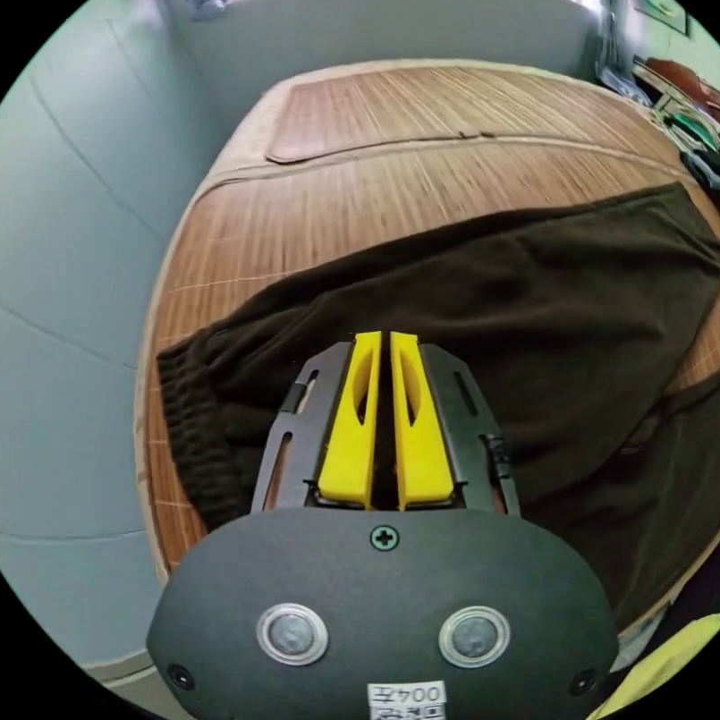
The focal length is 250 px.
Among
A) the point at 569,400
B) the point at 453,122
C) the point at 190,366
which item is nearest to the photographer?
the point at 569,400

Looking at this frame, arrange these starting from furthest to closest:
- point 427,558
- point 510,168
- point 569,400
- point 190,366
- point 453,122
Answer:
point 453,122
point 510,168
point 190,366
point 569,400
point 427,558

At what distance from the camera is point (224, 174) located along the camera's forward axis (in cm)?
30.8

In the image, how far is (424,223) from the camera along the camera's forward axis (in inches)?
9.47

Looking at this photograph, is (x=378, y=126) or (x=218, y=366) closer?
(x=218, y=366)

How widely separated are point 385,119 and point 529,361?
48.3 centimetres

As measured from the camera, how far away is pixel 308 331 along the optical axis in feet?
0.65

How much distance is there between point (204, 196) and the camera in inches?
11.57

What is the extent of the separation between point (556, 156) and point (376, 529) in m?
0.52

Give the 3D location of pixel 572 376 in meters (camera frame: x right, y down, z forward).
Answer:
(0.172, 0.017, 0.159)

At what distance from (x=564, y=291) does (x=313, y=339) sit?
0.23 metres

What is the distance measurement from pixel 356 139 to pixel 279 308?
0.34 m

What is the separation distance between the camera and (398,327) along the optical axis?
0.654ft

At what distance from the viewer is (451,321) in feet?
0.64

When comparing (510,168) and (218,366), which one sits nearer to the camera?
(218,366)

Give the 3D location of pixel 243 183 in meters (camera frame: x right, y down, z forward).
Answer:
(-0.181, -0.257, 0.299)

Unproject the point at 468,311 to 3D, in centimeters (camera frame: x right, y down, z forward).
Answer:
(9.0, -4.0, 19.4)

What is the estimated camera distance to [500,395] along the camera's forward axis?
6.79 inches

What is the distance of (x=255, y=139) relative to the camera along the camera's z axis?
352 mm

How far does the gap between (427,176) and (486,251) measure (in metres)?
0.15

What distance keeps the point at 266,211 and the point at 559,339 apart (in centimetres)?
35.7

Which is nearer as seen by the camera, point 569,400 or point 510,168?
point 569,400

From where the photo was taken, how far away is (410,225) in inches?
9.53
